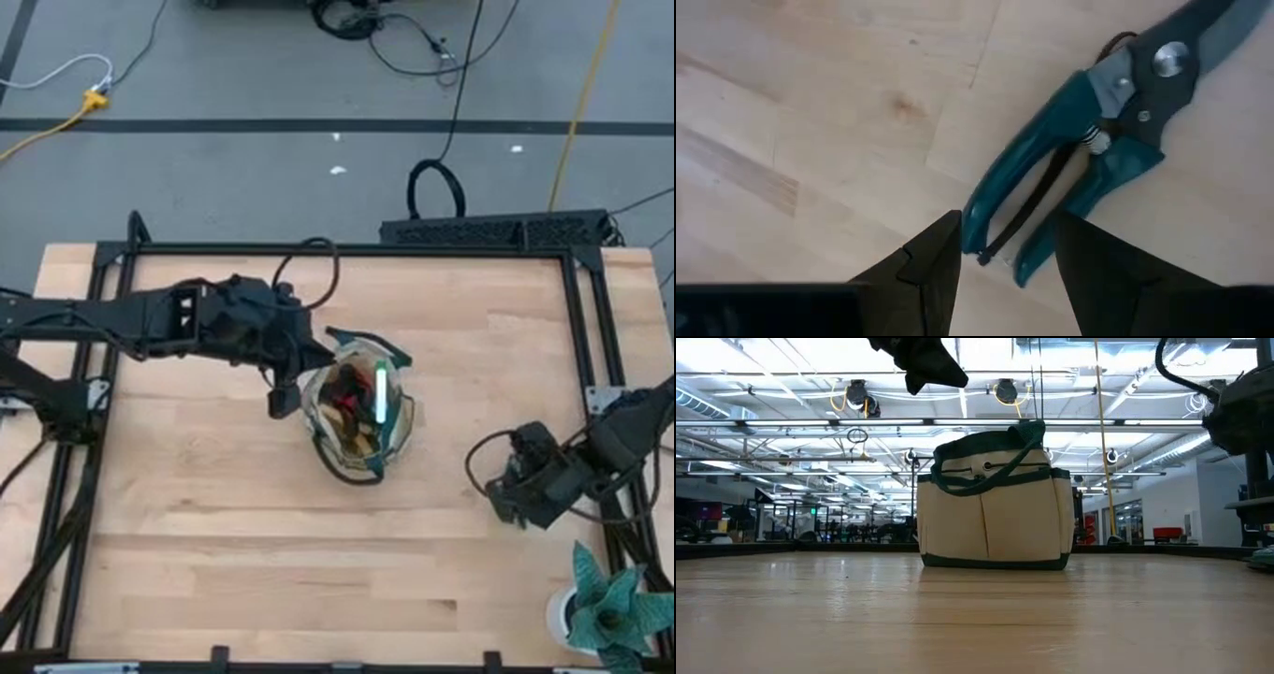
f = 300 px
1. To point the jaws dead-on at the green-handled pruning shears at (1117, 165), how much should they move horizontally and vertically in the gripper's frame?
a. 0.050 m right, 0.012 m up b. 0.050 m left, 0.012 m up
a. 0.050 m right, 0.012 m up
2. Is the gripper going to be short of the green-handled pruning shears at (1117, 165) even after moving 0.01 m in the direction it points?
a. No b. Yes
b. Yes
